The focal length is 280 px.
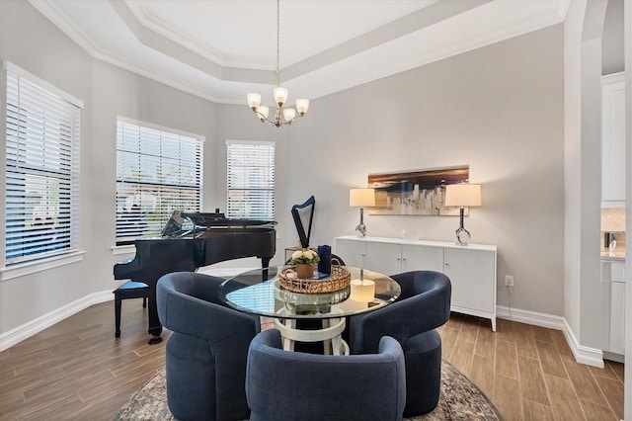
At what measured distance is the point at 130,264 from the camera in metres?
2.60

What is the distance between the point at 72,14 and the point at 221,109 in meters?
2.27

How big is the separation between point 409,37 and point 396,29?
7.8 inches

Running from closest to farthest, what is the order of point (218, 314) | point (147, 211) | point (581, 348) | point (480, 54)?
1. point (218, 314)
2. point (581, 348)
3. point (480, 54)
4. point (147, 211)

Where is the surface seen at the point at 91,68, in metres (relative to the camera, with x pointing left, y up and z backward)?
(2.84, 1.79, -3.61)

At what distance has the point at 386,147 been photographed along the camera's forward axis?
13.6ft

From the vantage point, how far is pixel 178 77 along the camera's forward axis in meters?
4.42

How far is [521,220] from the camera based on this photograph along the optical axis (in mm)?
3131

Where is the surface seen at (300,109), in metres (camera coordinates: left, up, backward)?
(0.17, 1.12, -3.16)

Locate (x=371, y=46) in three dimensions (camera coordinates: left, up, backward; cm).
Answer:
(-72, 211, -368)

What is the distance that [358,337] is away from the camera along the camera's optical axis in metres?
1.72

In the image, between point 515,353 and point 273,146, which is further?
point 273,146

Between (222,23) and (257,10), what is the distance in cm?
55

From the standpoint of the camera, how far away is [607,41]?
267 centimetres

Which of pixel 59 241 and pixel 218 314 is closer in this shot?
pixel 218 314

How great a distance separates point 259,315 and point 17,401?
1.77m

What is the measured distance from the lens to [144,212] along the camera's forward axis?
421cm

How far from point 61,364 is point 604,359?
441 centimetres

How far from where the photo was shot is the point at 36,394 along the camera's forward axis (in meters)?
1.91

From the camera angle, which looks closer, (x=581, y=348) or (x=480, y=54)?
(x=581, y=348)

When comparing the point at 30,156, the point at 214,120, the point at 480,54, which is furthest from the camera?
the point at 214,120

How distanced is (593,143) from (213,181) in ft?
16.1

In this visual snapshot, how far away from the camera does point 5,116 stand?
253cm
